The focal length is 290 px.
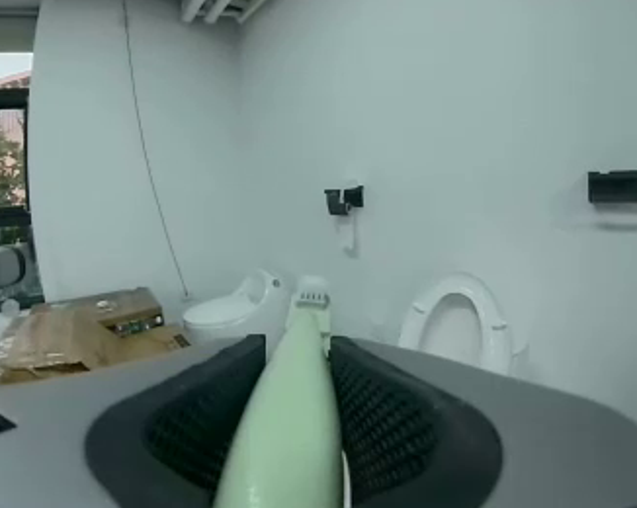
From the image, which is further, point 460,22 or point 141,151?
point 141,151

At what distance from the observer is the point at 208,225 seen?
7.100 ft

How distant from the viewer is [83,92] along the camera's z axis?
142.4cm

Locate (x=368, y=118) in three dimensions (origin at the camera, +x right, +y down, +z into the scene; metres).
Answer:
(0.253, -0.660, 1.340)

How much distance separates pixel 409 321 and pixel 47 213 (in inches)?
81.77

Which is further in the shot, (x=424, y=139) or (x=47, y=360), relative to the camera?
(x=424, y=139)

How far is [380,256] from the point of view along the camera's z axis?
1.489 metres

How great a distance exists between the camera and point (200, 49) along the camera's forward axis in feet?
6.209

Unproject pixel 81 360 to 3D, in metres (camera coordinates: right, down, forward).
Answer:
(-0.754, 0.380, 0.797)

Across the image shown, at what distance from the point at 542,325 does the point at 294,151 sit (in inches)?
62.92

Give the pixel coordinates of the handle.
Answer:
(276, 471)

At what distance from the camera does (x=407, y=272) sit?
1.386 m

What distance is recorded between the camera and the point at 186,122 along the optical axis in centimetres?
193.5

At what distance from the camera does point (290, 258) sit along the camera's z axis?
6.740 feet

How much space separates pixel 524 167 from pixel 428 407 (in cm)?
114.2

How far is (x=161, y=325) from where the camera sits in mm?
1496

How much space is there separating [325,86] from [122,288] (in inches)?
73.23

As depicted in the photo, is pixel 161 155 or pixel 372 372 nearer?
pixel 372 372
